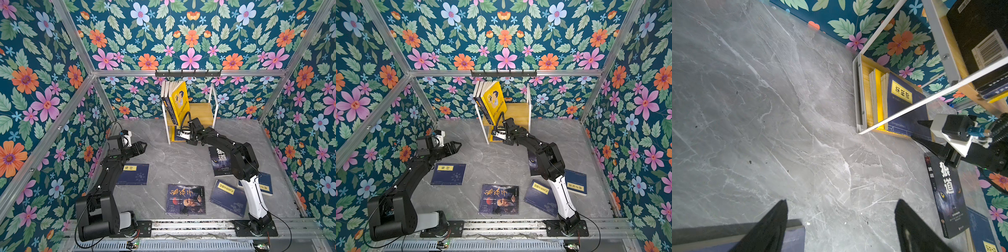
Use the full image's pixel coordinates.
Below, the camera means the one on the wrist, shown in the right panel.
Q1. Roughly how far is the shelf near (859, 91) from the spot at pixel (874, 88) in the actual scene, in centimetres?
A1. Looks like 4.6 centimetres.

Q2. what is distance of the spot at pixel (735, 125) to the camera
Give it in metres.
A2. Somewhere near 0.212 metres.

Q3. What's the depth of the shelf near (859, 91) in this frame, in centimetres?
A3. Estimated at 36.8 centimetres.

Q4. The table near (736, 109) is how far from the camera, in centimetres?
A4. Roughly 21.9 centimetres from the viewpoint.

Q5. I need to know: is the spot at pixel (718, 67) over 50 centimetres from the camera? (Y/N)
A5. N

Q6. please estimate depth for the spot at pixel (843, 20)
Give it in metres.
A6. 0.381 metres.

